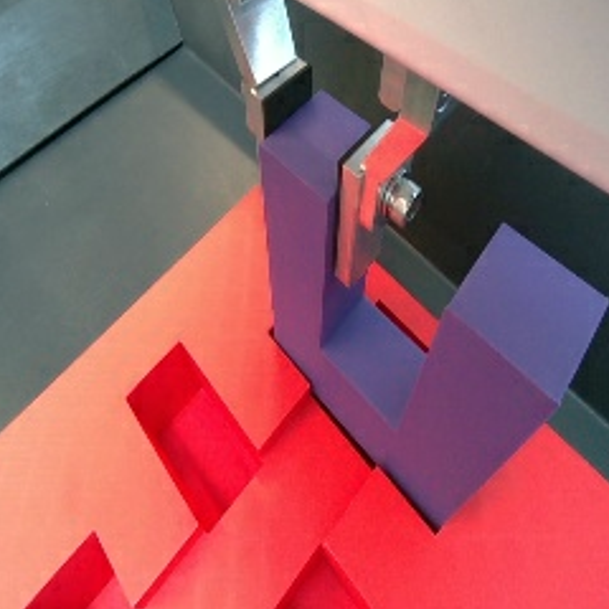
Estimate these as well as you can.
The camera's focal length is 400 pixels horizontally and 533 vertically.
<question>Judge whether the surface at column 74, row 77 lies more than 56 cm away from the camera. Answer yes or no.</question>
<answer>no</answer>
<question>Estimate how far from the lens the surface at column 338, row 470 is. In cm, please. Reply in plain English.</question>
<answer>18.4 cm or so.</answer>
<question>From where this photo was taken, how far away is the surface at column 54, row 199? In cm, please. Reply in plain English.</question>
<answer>Estimated at 32.3 cm.</answer>
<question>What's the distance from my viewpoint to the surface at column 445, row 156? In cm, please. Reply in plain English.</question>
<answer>It's about 24.8 cm away.</answer>
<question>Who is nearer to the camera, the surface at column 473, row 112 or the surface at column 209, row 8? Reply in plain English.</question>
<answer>That's the surface at column 473, row 112.</answer>
